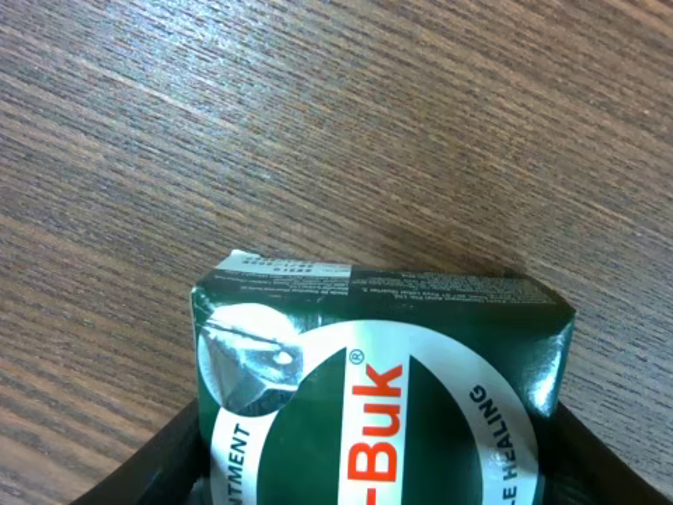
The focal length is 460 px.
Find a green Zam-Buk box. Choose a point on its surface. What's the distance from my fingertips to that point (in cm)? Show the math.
Where the fingertips would meet: at (372, 414), depth ~ 9.5 cm
Green Zam-Buk box: at (380, 373), depth ~ 6.8 cm
Forward = object depth - fingertip depth = 6.8 - 9.5 = -2.7 cm
Right of the fingertips ~ 0.2 cm
Down from the fingertips ~ -1.6 cm
Total distance = sqrt(forward**2 + right**2 + down**2) = sqrt((-2.7)**2 + 0.2**2 + (-1.6)**2) = 3.1 cm
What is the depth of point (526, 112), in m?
0.090
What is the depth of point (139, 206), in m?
0.093
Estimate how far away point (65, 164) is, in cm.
9.1
